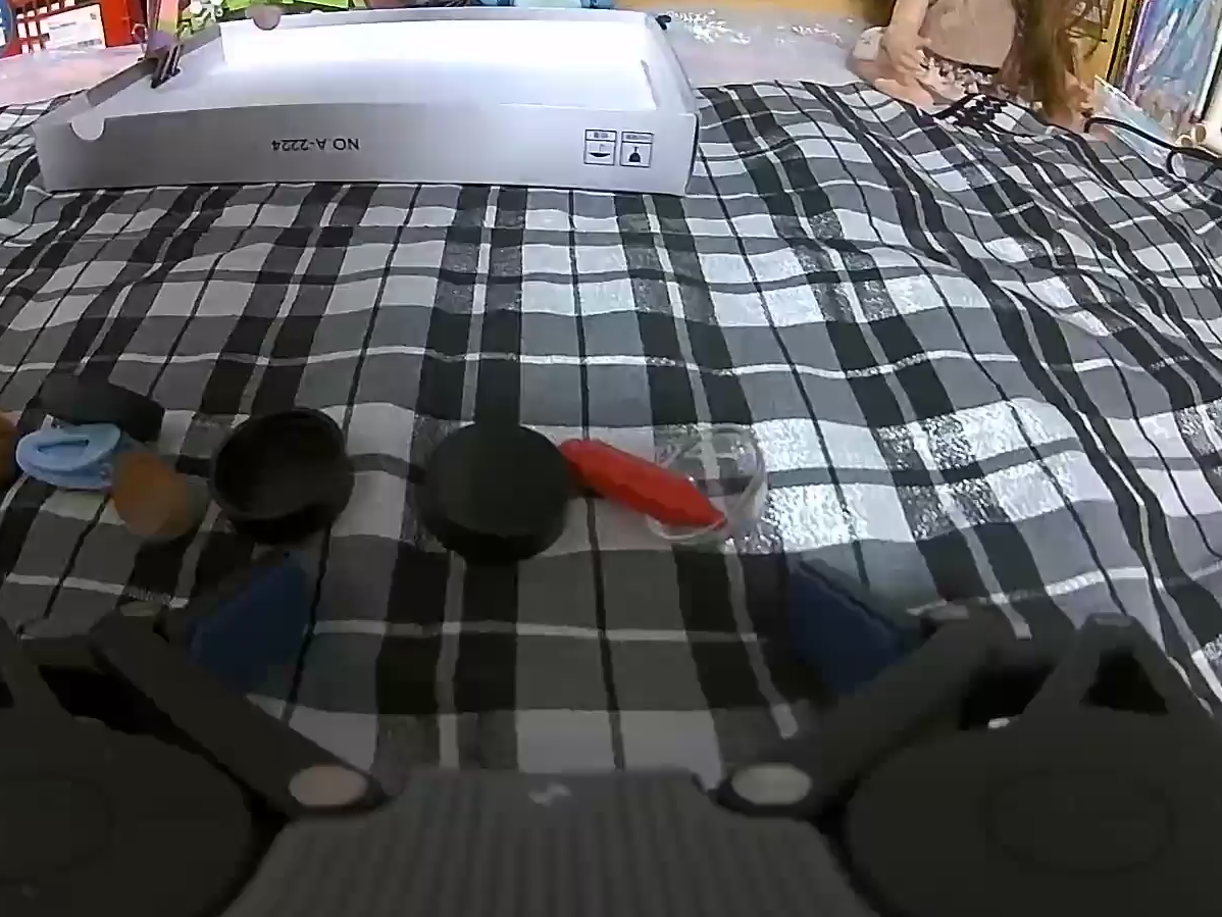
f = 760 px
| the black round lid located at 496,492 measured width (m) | 0.033 |
